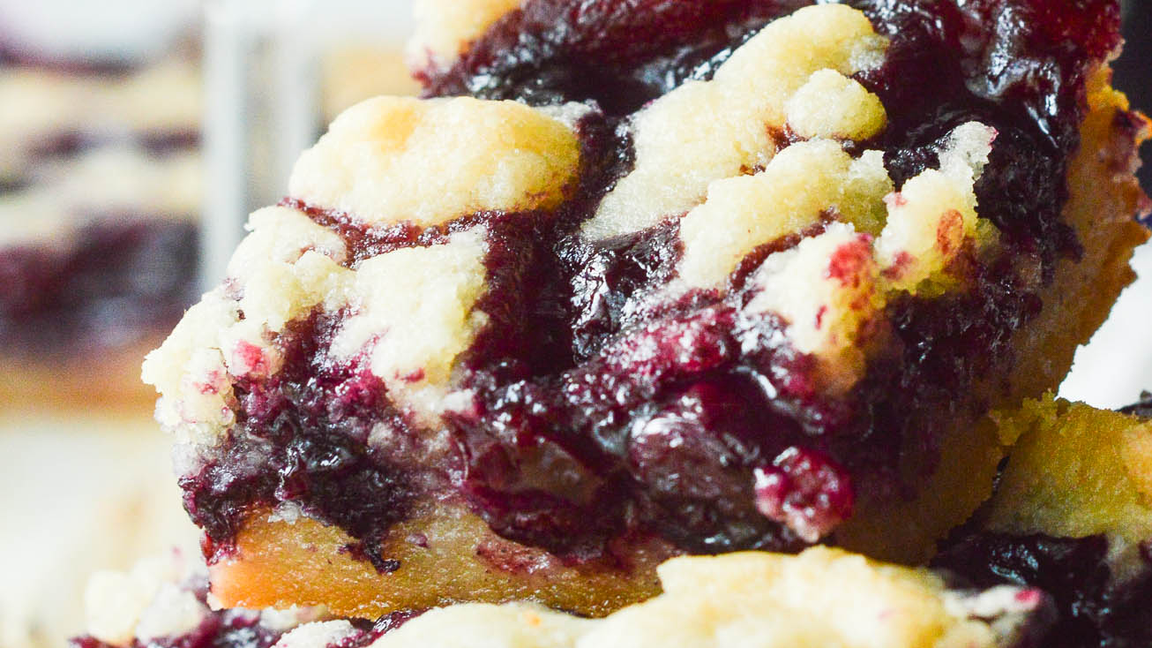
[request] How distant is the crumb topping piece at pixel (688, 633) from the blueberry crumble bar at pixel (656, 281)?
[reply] About 3.0 centimeters
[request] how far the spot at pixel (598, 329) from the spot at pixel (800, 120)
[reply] About 2.2 centimeters
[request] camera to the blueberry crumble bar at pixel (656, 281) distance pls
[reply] About 28.9 centimeters
